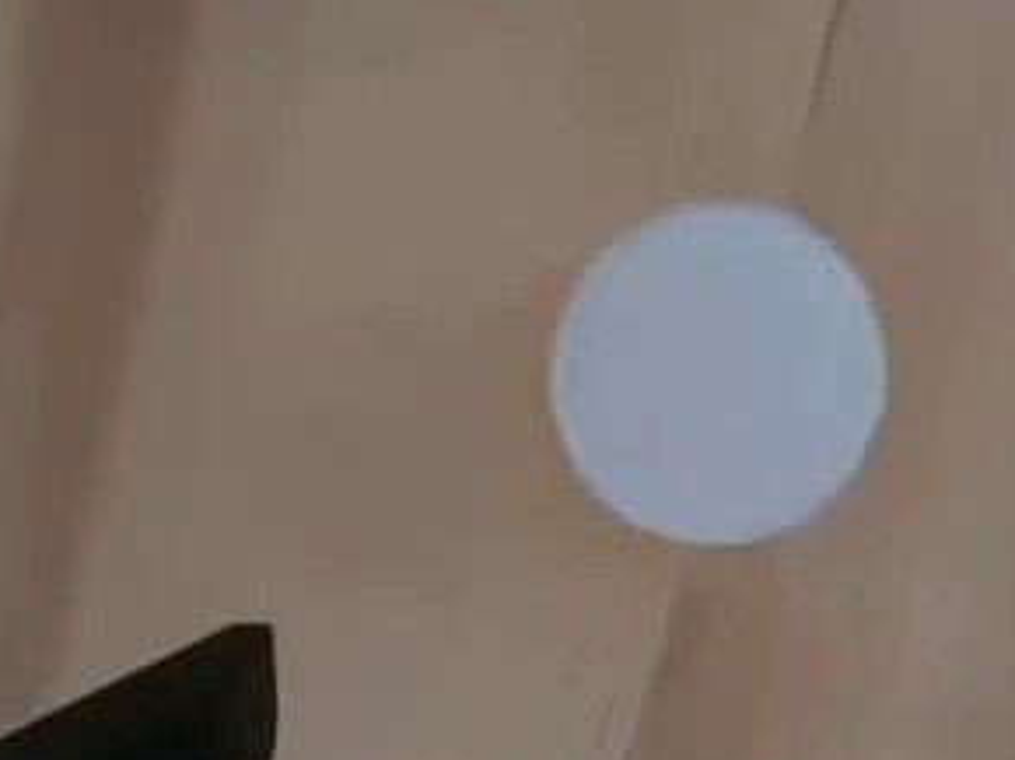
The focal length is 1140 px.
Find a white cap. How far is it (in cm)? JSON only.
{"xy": [715, 372], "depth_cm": 14.5}
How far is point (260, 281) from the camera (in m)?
0.204
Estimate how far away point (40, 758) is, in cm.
7.5
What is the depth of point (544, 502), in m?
0.214
